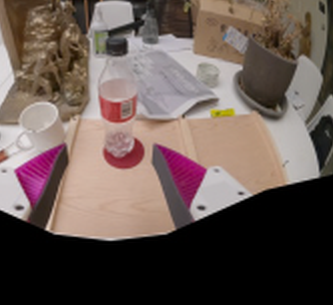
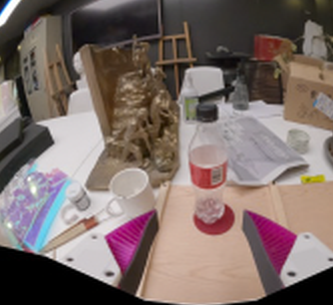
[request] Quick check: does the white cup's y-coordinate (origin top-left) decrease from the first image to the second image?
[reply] no
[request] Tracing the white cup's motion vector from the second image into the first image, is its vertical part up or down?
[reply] up
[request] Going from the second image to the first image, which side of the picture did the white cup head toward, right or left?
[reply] left
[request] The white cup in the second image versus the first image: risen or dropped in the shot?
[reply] dropped
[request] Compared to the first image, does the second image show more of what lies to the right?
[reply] no
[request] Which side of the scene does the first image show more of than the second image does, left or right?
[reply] right
